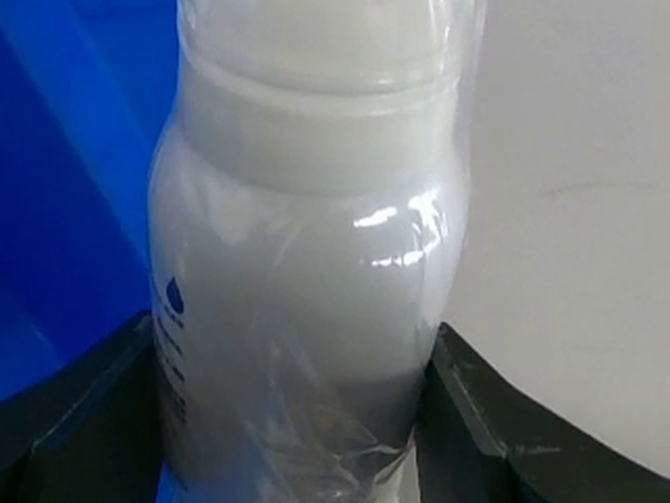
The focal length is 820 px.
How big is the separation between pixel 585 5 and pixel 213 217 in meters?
0.393

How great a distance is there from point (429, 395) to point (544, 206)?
1.256ft

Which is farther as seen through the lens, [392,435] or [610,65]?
[610,65]

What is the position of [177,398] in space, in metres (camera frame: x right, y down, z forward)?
(-0.024, 0.022, 0.125)

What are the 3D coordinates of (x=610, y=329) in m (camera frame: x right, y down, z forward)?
(0.165, 0.047, 0.493)

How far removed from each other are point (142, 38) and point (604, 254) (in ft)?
1.031

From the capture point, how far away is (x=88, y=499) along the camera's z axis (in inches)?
3.82

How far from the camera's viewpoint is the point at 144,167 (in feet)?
0.956

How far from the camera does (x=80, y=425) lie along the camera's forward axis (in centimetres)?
9.3

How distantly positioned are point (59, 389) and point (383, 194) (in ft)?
0.158

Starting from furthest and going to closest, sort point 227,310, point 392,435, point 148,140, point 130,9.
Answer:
point 148,140 > point 130,9 > point 392,435 > point 227,310

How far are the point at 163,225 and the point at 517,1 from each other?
39.2 cm

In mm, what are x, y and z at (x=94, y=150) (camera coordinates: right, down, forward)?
(-80, -33, 269)

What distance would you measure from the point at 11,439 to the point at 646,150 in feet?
1.397

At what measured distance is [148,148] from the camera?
29.3 centimetres

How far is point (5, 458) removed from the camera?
81 millimetres

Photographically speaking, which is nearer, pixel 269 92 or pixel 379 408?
pixel 269 92

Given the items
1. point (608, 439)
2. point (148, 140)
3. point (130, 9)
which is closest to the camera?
point (130, 9)

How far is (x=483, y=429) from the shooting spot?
0.093 meters

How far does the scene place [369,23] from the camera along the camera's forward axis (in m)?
0.086

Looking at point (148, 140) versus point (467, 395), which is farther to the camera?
point (148, 140)

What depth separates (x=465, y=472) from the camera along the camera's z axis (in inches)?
3.64

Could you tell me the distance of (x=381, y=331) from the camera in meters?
0.111
